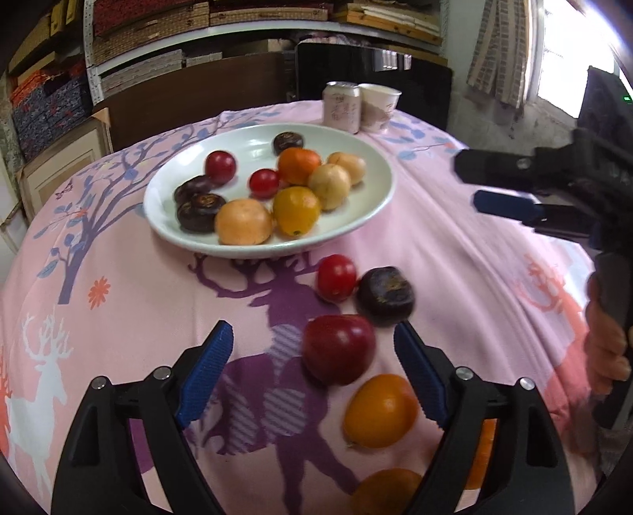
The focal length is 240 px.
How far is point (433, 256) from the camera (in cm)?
19.6
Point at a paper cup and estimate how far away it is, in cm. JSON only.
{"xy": [379, 106], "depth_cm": 34.0}
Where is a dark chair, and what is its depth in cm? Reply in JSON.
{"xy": [376, 79], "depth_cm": 189.0}
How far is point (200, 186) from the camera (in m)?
0.20
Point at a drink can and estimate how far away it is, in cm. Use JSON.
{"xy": [342, 106], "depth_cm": 33.3}
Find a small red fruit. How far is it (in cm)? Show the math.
Position in the image: (336, 277)
Endpoints: (329, 302), (342, 255)
Apparent span = sqrt((342 - 329)^2 + (302 - 255)^2) = 49 px
Real span ≈ 3.2 cm
Depth = focal length * real span / apparent span = 240 * 3.2 / 49 = 15.7 cm
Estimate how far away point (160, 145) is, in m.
0.36
